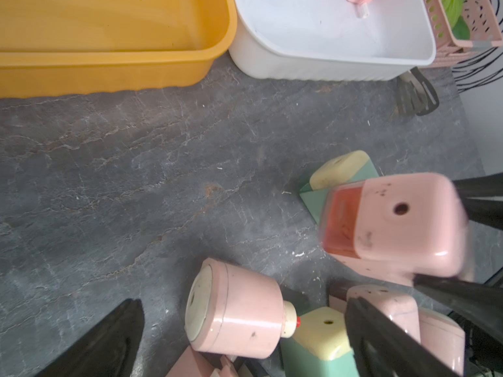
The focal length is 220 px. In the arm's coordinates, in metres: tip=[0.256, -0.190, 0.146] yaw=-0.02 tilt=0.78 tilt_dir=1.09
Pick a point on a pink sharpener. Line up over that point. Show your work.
Pink sharpener: at (239, 316)
Spot straight below the gripper: (205, 278)
Error right in the picture ≈ 0.019 m
Error up in the picture ≈ -0.022 m
Picture right, in the arm's axes = (cos(yaw), sin(yaw)) = (cos(-0.02), sin(-0.02)) = (1.000, -0.020)
Picture up, in the arm's axes = (-sin(yaw), cos(yaw)) = (0.020, 1.000)
Move = error right × picture right + error up × picture up = 0.019 × (1.000, -0.020) + (-0.022) × (0.020, 1.000) = (0.019, -0.022) m
Goal = tip + move = (0.256, -0.190) + (0.019, -0.022) = (0.275, -0.212) m
Distance to move = √(0.019² + (-0.022)²) = 0.029 m
Lined up before the move (within 0.02 m)? 0.029 ≥ 0.02, so no
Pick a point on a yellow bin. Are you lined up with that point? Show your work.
Yellow bin: at (43, 40)
Spot straight below the gripper: (205, 278)
Error right in the picture ≈ -0.140 m
Error up in the picture ≈ 0.193 m
Picture right, in the arm's axes = (cos(yaw), sin(yaw)) = (cos(-0.02), sin(-0.02)) = (1.000, -0.020)
Picture up, in the arm's axes = (-sin(yaw), cos(yaw)) = (0.020, 1.000)
Move = error right × picture right + error up × picture up = -0.140 × (1.000, -0.020) + 0.193 × (0.020, 1.000) = (-0.136, 0.196) m
Goal = tip + move = (0.256, -0.190) + (-0.136, 0.196) = (0.120, 0.006) m
Distance to move = √((-0.136)² + 0.196²) = 0.239 m
Lined up (within 0.02 m)? 0.239 ≥ 0.02, so no
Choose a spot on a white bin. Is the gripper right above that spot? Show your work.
White bin: at (305, 36)
Spot straight below the gripper: (205, 278)
Error right in the picture ≈ 0.163 m
Error up in the picture ≈ 0.306 m
Picture right, in the arm's axes = (cos(yaw), sin(yaw)) = (cos(-0.02), sin(-0.02)) = (1.000, -0.020)
Picture up, in the arm's axes = (-sin(yaw), cos(yaw)) = (0.020, 1.000)
Move = error right × picture right + error up × picture up = 0.163 × (1.000, -0.020) + 0.306 × (0.020, 1.000) = (0.169, 0.303) m
Goal = tip + move = (0.256, -0.190) + (0.169, 0.303) = (0.425, 0.113) m
Distance to move = √(0.169² + 0.303²) = 0.347 m
Lined up (within 0.02 m)? 0.347 ≥ 0.02, so no
